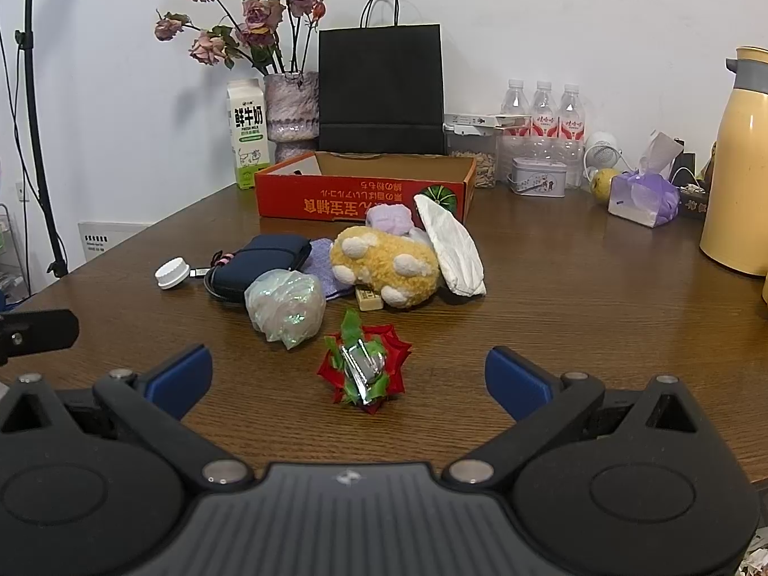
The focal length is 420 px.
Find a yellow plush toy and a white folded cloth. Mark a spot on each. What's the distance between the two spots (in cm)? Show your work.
Yellow plush toy: at (385, 266), depth ≈ 36.5 cm
White folded cloth: at (451, 249), depth ≈ 39.0 cm
Gap in the image plane ≈ 6.7 cm
Depth gap = 39.0 - 36.5 = 2.5 cm
Total distance = √(gap in the image plane² + depth gap²) = √(6.7² + 2.5²) = 7.2 cm
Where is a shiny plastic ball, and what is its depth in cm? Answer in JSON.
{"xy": [286, 306], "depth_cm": 31.2}
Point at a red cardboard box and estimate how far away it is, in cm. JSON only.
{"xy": [365, 194], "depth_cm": 58.7}
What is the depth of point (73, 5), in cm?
98.4
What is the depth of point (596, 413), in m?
0.07
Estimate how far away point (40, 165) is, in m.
0.77
